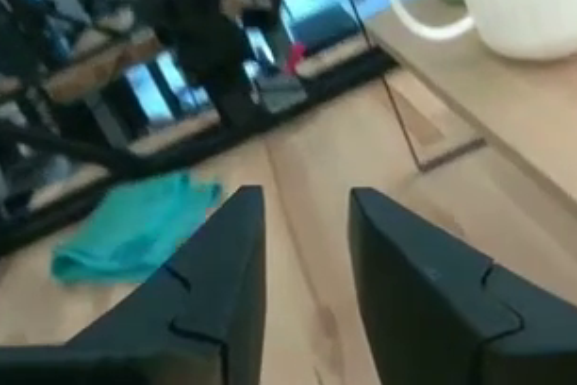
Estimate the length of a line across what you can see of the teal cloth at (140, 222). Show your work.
Actual size: about 15.8 cm
Edge pixels: (83, 282), (187, 174)
Apparent size = sqrt((187 - 83)^2 + (282 - 174)^2) = 150 px
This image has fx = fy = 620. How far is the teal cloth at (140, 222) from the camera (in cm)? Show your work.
Distance = focal length * actual size / apparent size = 620 * 15.8 / 150 = 65.3 cm
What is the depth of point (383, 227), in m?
0.089
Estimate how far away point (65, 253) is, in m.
0.649
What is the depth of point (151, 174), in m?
0.768
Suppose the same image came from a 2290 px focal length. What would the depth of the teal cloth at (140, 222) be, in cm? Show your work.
Distance = focal length * actual size / apparent size = 2290 * 15.8 / 150 = 241.2 cm
